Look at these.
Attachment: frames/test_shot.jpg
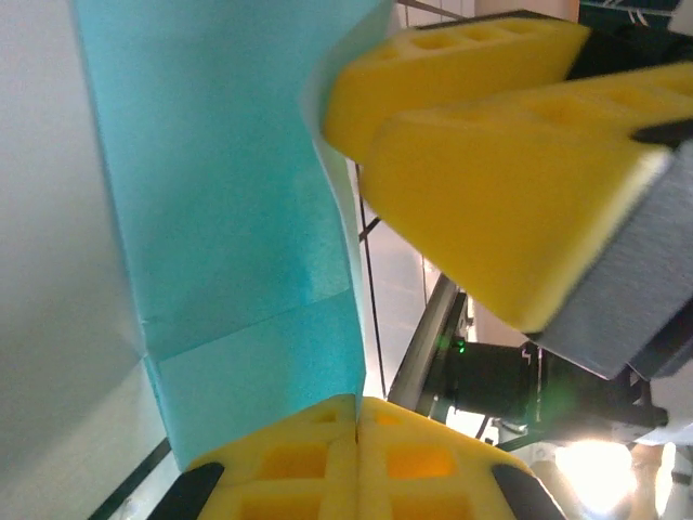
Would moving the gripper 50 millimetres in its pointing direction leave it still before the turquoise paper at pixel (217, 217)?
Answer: No
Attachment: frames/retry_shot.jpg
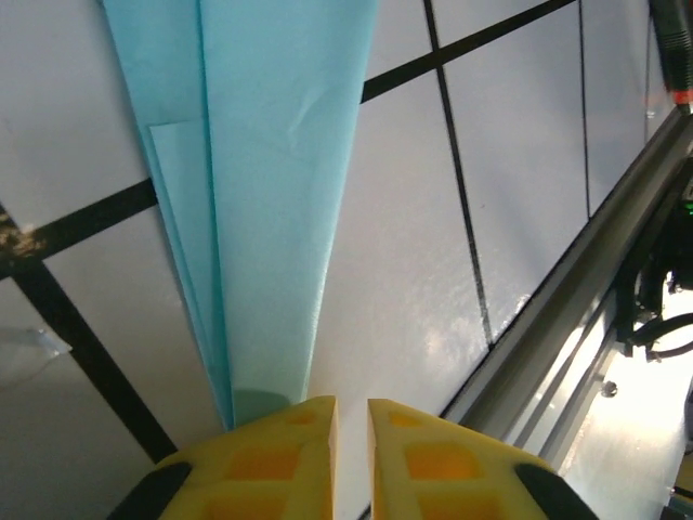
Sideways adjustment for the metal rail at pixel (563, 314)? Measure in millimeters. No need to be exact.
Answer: 103 millimetres right
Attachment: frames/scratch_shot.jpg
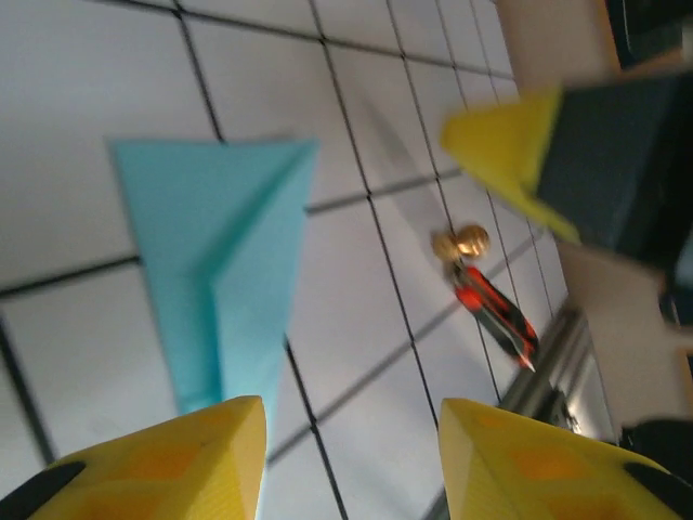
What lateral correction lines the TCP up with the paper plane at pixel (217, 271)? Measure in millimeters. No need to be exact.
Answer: 56 millimetres left
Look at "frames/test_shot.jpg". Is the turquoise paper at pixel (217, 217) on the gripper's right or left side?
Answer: Left
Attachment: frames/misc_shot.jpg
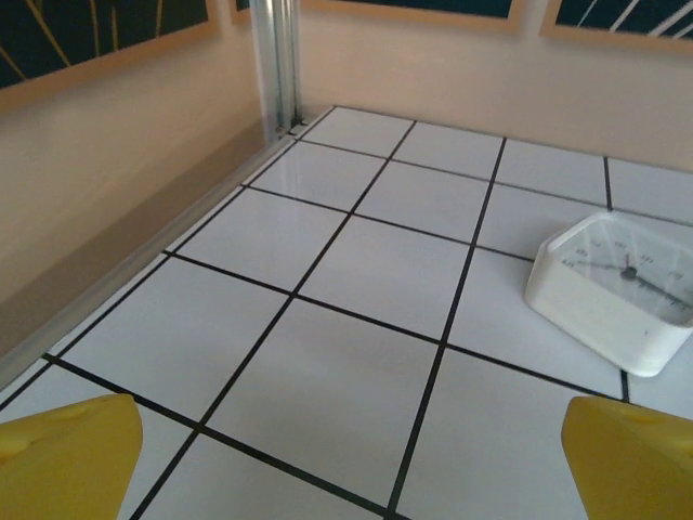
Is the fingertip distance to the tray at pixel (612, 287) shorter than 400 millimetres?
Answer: Yes
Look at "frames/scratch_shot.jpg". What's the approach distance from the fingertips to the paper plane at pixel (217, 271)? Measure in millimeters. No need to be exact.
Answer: Approximately 93 millimetres
